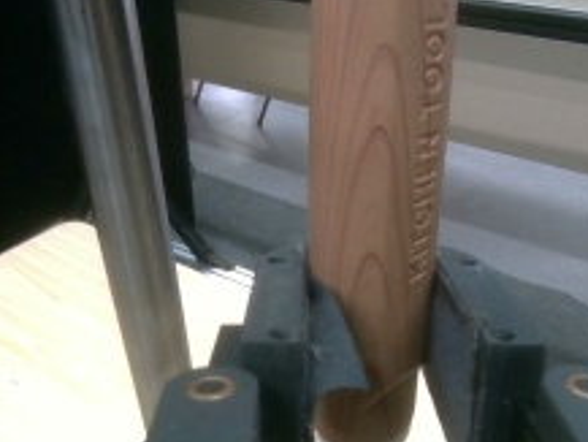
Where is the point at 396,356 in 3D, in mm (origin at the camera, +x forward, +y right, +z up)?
(96, 17, -22)

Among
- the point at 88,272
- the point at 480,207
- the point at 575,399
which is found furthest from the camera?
the point at 480,207

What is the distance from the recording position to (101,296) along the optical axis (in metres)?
0.589

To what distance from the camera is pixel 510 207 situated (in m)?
1.975

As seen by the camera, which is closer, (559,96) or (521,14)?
(521,14)

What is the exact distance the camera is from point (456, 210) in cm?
196.5

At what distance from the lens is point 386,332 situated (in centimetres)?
9.4

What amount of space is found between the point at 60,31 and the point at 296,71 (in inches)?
66.19

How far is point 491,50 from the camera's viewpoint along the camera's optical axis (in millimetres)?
1456

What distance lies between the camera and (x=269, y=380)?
2.96 inches

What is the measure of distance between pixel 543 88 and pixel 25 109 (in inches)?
45.18

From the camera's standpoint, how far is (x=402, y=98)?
8.4cm

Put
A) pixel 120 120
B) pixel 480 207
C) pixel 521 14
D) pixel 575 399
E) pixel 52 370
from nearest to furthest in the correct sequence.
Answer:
pixel 575 399, pixel 120 120, pixel 52 370, pixel 521 14, pixel 480 207

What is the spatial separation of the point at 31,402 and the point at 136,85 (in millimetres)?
418

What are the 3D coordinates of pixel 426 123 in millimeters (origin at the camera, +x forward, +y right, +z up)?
(85, 19, 14)

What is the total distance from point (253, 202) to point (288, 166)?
0.283 metres

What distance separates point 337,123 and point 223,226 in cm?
179.2

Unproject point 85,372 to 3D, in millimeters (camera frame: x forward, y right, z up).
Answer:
(501, -178, -130)

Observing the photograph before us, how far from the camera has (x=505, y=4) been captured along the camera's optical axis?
39.53 inches

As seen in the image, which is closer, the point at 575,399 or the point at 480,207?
the point at 575,399

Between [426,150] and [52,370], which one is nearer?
[426,150]

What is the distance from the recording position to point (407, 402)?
105mm
